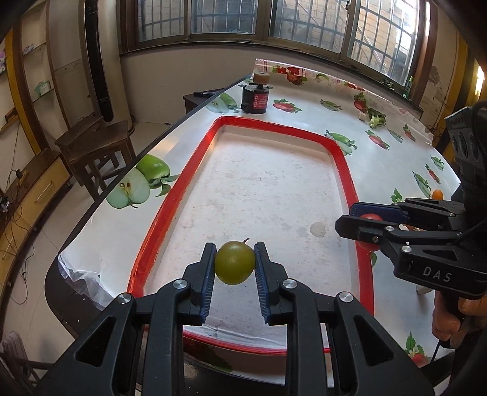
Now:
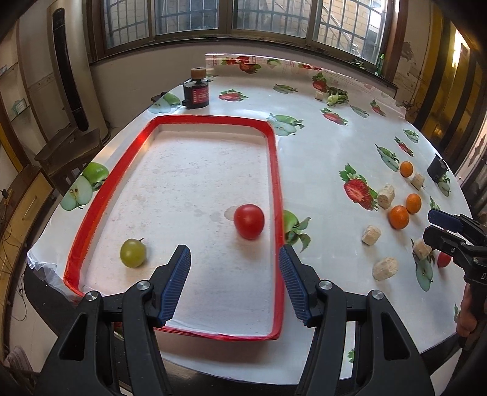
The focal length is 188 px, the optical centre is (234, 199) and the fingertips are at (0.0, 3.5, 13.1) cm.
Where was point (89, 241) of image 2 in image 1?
[156, 250]
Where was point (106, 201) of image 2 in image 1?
[176, 203]
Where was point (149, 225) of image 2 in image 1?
[234, 236]
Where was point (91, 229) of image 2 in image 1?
[159, 236]
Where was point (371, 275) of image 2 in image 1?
[415, 290]
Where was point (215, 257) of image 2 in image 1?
[307, 273]
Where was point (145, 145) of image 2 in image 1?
[211, 145]
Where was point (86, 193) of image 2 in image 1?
[141, 190]
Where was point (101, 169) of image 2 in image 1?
[160, 164]
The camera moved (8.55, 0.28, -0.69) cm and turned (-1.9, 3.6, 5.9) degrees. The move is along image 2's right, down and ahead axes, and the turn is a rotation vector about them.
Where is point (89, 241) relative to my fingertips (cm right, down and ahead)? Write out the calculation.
Same point in image 1: (156, 250)
Lens distortion: too large to triangulate
Depth by eye ≈ 15.9 cm
Right of the camera ≈ -16.1 cm
Down from the camera ≈ 4.6 cm
Offset = (right, down, depth) − fingertips = (-16.1, 4.6, 15.9) − (0.0, 3.5, 13.1) = (-16.1, 1.1, 2.8) cm
Would the fingertips close on that exact spot? no
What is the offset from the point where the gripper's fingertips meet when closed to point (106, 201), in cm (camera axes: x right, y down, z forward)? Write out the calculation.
Same point in image 1: (176, 203)
Lens distortion: too large to triangulate
Depth by eye ≈ 19.1 cm
Right of the camera ≈ -15.6 cm
Down from the camera ≈ 0.2 cm
Offset = (right, down, depth) − fingertips = (-15.6, 0.2, 19.1) − (0.0, 3.5, 13.1) = (-15.6, -3.3, 6.0) cm
Would the fingertips close on that exact spot? no
